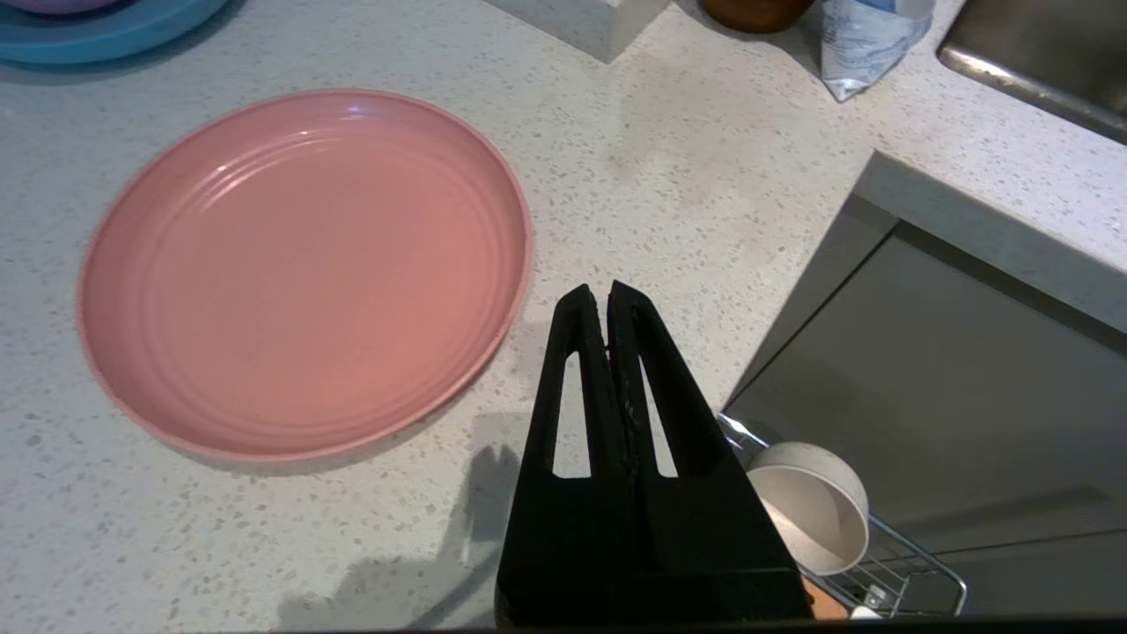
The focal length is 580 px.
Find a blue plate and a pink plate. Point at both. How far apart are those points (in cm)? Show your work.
Blue plate: pixel (96, 27), depth: about 34.7 cm
Pink plate: pixel (300, 274), depth: about 29.0 cm
Gap across the image: about 21.6 cm
Depth gap = 34.7 - 29.0 = 5.7 cm
Total distance = sqrt(gap across the image^2 + depth gap^2) = sqrt(21.6^2 + 5.7^2) = 22.3 cm
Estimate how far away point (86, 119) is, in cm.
34.5
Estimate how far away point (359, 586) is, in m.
0.23
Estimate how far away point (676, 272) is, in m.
0.30
